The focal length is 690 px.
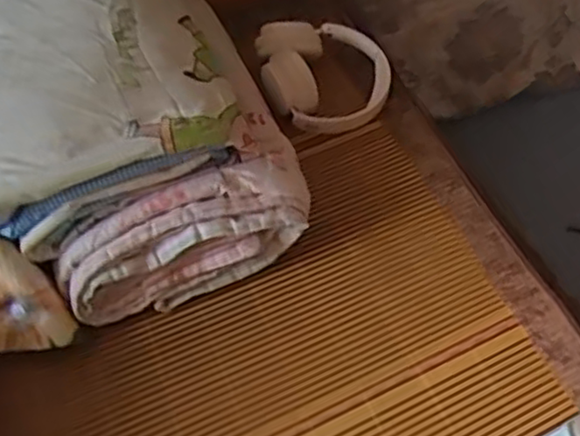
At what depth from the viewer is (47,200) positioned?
2.328 feet

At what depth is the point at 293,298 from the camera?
0.764m

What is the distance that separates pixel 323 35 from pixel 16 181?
0.442 m

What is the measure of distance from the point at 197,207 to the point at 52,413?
0.239m

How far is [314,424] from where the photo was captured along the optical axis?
2.190 ft

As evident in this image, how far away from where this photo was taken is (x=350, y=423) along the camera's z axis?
66.1 centimetres

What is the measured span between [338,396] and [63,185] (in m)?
0.333

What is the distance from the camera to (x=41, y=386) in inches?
28.76

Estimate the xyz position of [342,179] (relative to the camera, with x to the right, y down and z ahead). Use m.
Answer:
(0.067, -0.048, 0.852)

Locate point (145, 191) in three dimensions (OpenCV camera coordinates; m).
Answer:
(-0.144, -0.028, 0.745)

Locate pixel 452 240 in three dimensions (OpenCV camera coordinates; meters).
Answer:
(0.188, 0.026, 0.772)

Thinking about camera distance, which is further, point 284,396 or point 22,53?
point 22,53

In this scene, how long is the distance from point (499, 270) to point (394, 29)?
0.562 m

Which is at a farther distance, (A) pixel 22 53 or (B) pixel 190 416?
(A) pixel 22 53

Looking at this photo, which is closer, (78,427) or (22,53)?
(78,427)

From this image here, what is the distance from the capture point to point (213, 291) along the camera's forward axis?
77.1 centimetres

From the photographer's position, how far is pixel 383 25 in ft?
3.749

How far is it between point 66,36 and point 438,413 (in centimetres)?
56.2

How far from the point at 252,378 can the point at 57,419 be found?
185 millimetres

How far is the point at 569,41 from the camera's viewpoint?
4.208 feet

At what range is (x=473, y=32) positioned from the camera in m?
1.187
